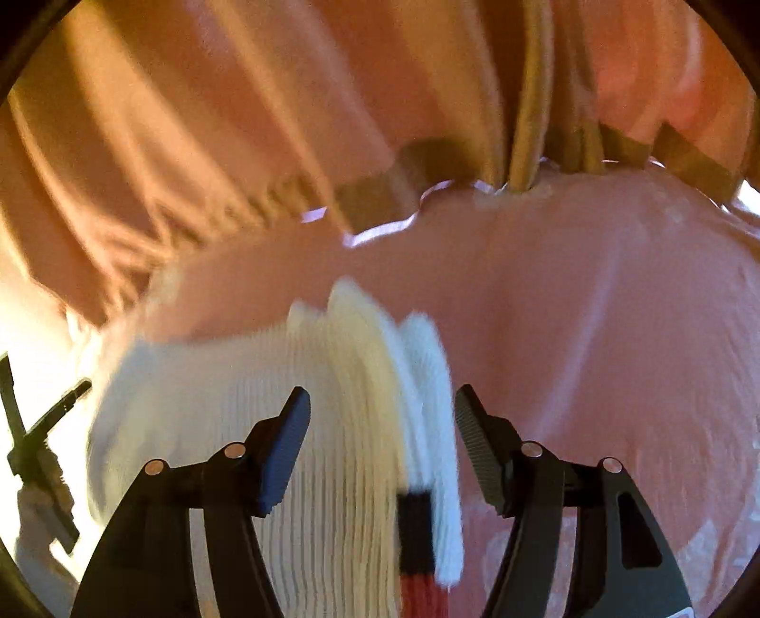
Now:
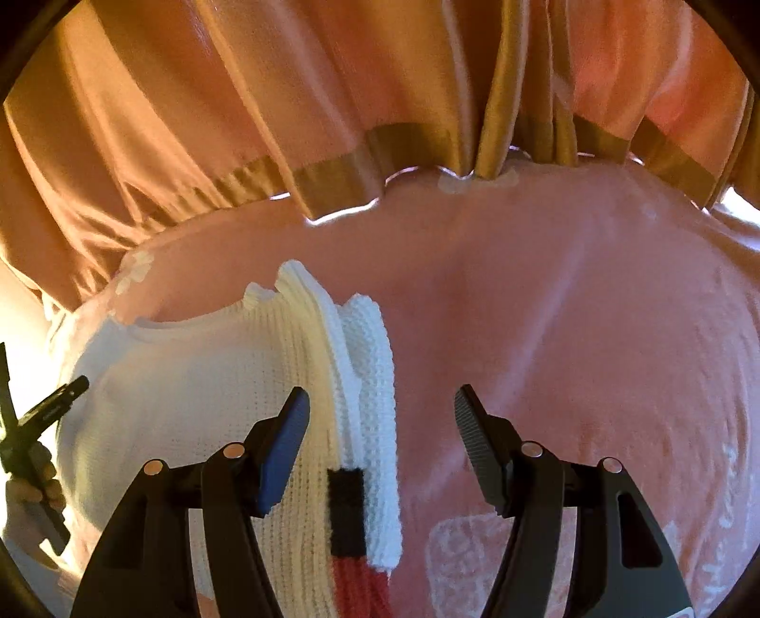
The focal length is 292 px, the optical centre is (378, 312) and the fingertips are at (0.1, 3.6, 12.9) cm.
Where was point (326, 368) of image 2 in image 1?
[388, 388]
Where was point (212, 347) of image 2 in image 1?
[254, 367]
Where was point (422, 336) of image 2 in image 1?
[471, 352]
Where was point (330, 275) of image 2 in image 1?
[376, 292]
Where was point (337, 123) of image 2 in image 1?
[371, 139]
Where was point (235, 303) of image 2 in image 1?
[279, 323]
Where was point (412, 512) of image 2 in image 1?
[472, 526]
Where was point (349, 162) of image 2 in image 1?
[386, 178]
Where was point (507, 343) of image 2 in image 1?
[552, 355]
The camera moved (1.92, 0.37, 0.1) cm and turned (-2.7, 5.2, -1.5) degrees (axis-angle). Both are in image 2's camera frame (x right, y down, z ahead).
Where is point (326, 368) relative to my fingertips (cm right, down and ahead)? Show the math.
In image 1: (388, 388)
Lens distortion: small
With the camera's turn undone = (388, 388) rotated by (2.7, -5.2, 1.5) degrees = (360, 373)
Shift in x = 360 - 326 = 34 px
Pixels from centre = 360 - 378 = -18 px
Depth = (focal length · move right - pixels from centre · move ahead) / shift = (292 · 1.92 - (-18) · 0.1) / 34 = (560.64 - (-1.8)) / 34 = 562.44 / 34 = 16.5 cm
Right of the camera = (x - centre x) · depth / focal length = (326 - 378) · 16.5 / 292 = -2.9 cm
Down from the camera = (y - centre y) · depth / focal length = (368 - 312) · 16.5 / 292 = 3.2 cm
From the fingertips = (right, down, depth) - fingertips = (-2.9, 3.2, 16.5) - (0.1, 3.6, 12.9) = (-3.0, -0.4, 3.6) cm
If I closed now, would that point be between the fingertips? no
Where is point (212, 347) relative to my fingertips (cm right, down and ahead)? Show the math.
In image 1: (254, 367)
Lens distortion: too large to triangulate
Depth ≈ 25.0 cm
Right of the camera ≈ -16.2 cm
Down from the camera ≈ 3.4 cm
From the fingertips = (right, down, depth) - fingertips = (-16.2, 3.4, 25.0) - (0.1, 3.6, 12.9) = (-16.3, -0.2, 12.1) cm
If I closed now, would that point be between the fingertips? no
